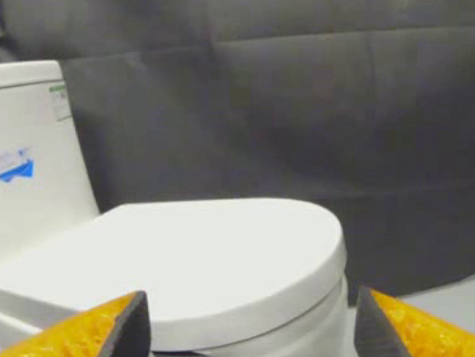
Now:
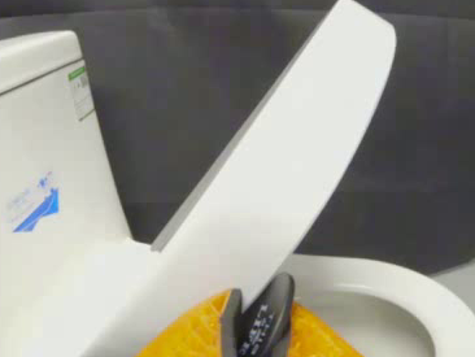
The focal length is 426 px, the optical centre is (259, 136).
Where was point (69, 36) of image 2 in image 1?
[53, 63]
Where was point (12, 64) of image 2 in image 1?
[10, 72]
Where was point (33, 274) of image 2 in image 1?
[4, 212]
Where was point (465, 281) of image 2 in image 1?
[456, 295]
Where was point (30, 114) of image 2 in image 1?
[19, 106]
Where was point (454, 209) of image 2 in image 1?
[424, 216]
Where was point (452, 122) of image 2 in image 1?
[397, 127]
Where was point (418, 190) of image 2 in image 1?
[378, 196]
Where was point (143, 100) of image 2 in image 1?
[126, 122]
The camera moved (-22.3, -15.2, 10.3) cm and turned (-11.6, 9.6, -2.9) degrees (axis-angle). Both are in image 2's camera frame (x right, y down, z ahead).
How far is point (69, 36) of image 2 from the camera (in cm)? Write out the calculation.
Match in image 1: (53, 63)
Lens distortion: too large to triangulate
Estimated depth ≈ 44.2 cm
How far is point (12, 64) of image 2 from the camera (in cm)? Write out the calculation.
Match in image 1: (10, 72)
Lens distortion: too large to triangulate
Estimated depth ≈ 33.8 cm
